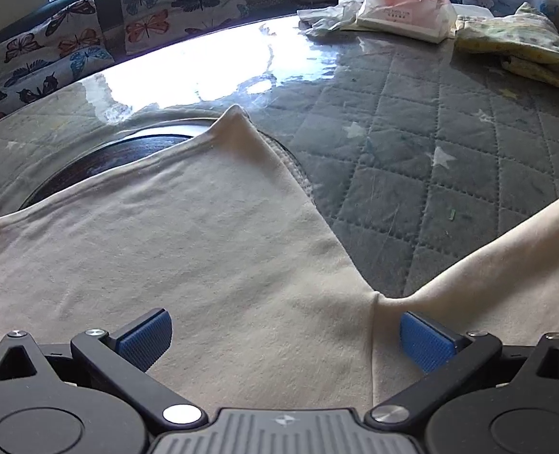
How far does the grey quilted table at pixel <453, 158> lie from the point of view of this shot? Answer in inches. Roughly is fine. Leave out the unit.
10
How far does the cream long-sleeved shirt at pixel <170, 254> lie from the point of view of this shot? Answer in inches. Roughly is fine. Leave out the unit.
8
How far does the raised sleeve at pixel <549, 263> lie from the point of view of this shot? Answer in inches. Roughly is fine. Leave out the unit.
6
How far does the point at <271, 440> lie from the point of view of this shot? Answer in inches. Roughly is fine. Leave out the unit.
2
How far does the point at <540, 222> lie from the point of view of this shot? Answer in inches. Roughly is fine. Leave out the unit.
7
